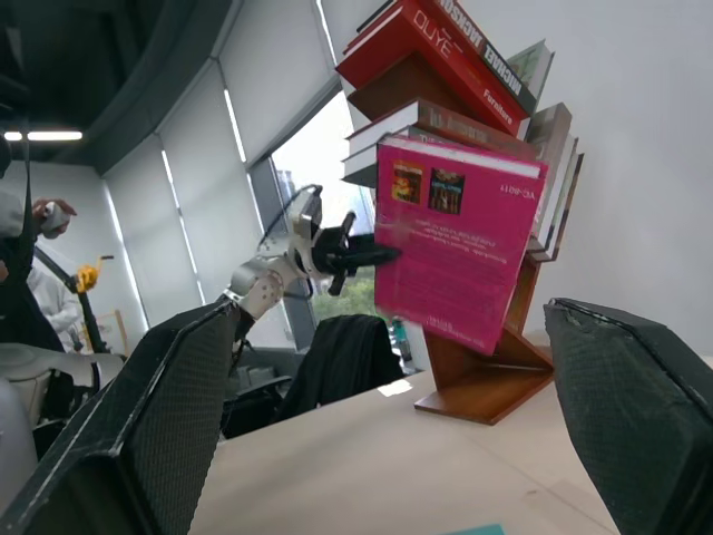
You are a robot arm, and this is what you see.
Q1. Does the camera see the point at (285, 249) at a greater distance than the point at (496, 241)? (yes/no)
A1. Yes

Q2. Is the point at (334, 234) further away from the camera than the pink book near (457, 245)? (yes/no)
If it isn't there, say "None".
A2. Yes

